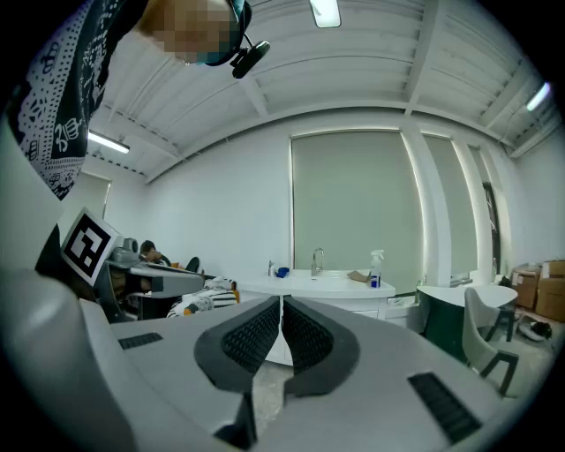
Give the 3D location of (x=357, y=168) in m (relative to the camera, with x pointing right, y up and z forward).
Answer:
(0.907, 0.746, 1.386)

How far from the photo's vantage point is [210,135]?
1801 mm

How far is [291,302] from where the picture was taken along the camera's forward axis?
97 millimetres

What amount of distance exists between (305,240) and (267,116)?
1711 mm

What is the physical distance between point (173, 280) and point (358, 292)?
83.3 centimetres

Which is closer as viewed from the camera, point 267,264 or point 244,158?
point 267,264

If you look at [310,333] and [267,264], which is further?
[267,264]

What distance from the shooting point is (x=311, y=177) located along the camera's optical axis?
1533mm

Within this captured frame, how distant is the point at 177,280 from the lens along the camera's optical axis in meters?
0.144

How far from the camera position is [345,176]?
1.417m

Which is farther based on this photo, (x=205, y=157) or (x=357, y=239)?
(x=205, y=157)

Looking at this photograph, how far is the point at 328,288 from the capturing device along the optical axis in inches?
31.10

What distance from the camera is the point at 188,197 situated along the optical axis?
193.4 cm

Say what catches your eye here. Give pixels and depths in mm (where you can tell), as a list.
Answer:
- tap (317, 260)
- big pale window panel (353, 204)
- spray bottle (377, 270): 699 mm

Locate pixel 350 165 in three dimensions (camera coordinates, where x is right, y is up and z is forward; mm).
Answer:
(819, 785, 1416)

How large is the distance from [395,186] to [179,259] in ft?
10.624

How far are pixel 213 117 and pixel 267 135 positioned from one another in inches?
36.67

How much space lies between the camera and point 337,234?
4.497ft
